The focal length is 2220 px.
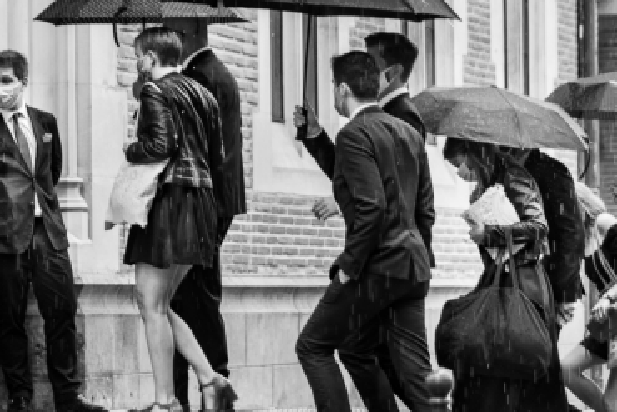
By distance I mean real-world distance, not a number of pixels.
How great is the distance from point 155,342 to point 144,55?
54.1 inches

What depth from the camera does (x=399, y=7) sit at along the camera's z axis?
10776mm

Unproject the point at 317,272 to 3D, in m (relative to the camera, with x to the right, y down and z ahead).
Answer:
(0.07, 0.51, 16.95)

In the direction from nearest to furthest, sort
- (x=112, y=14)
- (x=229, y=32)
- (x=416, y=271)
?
(x=416, y=271), (x=112, y=14), (x=229, y=32)

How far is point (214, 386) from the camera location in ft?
35.6

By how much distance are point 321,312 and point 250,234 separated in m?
6.12

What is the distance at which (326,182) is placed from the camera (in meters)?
17.2

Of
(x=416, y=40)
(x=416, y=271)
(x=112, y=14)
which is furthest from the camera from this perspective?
(x=416, y=40)

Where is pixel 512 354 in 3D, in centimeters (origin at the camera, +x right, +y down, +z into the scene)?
(97, 71, 1056)

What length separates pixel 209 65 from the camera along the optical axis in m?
11.1

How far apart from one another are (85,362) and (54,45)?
6.70 feet

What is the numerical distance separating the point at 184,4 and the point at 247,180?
140 inches

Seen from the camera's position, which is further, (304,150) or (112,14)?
(304,150)

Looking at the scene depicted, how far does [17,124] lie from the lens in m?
12.9

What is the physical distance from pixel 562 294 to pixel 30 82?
4060 millimetres

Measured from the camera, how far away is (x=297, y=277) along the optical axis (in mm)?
16077

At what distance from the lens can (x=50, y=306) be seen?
42.4 ft

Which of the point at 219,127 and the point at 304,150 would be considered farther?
the point at 304,150

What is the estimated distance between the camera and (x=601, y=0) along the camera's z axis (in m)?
29.1

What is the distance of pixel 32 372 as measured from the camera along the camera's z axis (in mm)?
13129

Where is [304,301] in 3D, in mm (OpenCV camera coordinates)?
(-30, 693, 16218)

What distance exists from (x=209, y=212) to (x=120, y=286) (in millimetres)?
3038

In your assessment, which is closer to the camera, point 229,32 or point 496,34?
point 229,32
